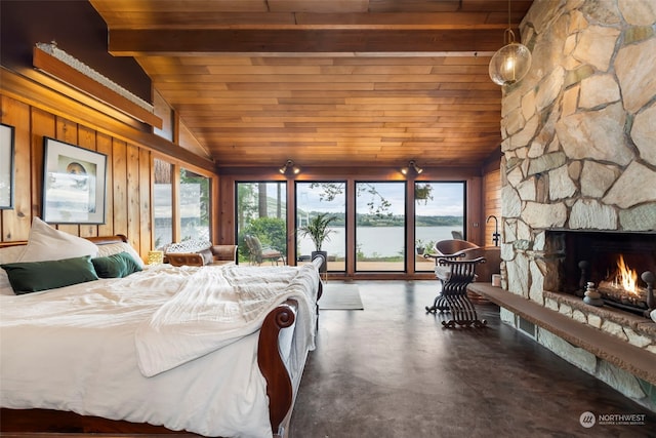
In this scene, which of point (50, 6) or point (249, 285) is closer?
point (249, 285)

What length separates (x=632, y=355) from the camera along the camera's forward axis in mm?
1965

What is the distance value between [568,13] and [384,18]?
1.56 m

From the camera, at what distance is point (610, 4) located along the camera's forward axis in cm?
233

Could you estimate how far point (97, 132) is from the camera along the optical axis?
3512 millimetres

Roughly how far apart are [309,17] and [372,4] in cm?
65

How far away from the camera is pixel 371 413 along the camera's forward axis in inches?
81.4

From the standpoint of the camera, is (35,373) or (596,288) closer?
(35,373)

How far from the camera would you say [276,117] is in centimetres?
517

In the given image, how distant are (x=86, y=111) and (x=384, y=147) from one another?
4336mm

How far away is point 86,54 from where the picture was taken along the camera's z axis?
3314 millimetres

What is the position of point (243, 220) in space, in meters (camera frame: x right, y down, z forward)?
(-1.75, 0.02, 6.83)

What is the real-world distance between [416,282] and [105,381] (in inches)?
214

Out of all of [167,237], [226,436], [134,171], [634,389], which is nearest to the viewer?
[226,436]

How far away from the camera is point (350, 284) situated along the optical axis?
6047 millimetres

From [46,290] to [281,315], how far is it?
1946 mm

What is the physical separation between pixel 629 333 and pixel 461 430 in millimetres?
1325

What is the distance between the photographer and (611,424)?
78.0 inches

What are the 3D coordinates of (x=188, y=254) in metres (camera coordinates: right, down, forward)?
(-1.88, 0.48, 4.46)

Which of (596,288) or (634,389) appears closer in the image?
(634,389)

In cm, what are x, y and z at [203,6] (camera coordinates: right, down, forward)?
(-126, -215, 336)

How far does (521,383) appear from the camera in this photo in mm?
2449

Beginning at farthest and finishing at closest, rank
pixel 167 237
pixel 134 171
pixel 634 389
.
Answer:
pixel 167 237
pixel 134 171
pixel 634 389
